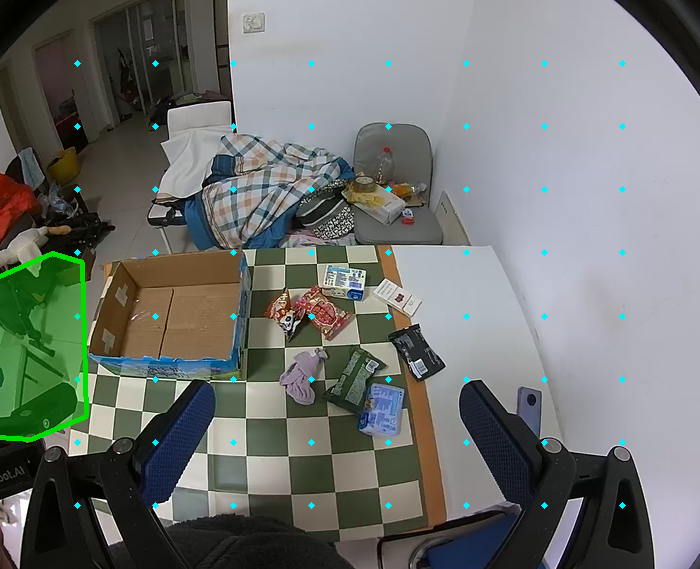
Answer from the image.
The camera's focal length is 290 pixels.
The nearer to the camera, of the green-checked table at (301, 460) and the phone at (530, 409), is the green-checked table.
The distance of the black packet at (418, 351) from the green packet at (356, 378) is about 0.154 m.
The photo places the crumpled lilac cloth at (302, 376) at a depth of 0.508 m.
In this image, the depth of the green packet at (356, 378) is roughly 0.518 m.
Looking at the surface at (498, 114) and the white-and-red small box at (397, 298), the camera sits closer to the white-and-red small box at (397, 298).
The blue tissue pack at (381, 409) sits 0.488 m from the camera.
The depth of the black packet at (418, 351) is 0.589 m.
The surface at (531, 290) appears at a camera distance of 0.714 m.
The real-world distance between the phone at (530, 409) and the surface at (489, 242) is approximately 0.584 m.
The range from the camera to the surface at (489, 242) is 0.924 m.
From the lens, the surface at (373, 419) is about 0.478 m away.
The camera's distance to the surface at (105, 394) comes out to 0.444 m.
